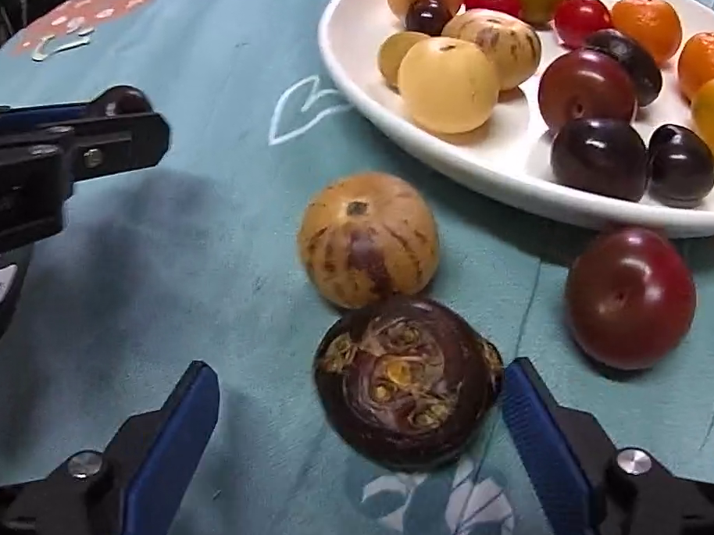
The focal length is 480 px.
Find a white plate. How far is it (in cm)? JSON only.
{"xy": [526, 181], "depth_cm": 12.9}
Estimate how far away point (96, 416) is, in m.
0.130
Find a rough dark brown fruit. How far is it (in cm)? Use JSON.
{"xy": [408, 382], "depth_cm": 10.8}
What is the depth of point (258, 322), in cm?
15.0
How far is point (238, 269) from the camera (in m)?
0.164
